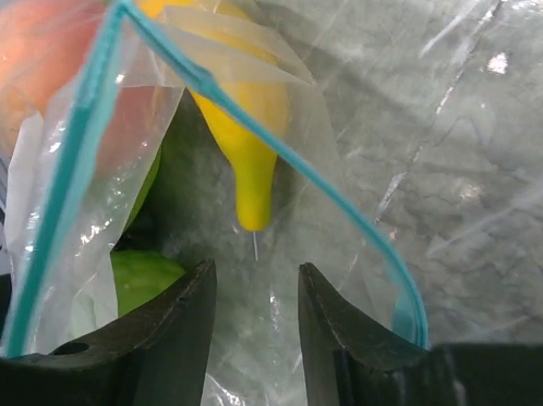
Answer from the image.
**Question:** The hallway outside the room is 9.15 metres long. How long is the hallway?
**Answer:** The hallway is 9.15 metres long.

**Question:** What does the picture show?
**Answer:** A clear plastic bag with a teal edge lies open on a grey surface with yellow, green and orange-red objects inside, and two black gripper fingers reach in from below.

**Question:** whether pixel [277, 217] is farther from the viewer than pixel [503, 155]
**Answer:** Yep.

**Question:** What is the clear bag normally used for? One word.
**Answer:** Storage

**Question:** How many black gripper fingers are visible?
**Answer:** There are two black gripper fingers.

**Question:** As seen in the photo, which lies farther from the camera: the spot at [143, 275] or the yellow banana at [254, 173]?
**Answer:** The spot at [143, 275].

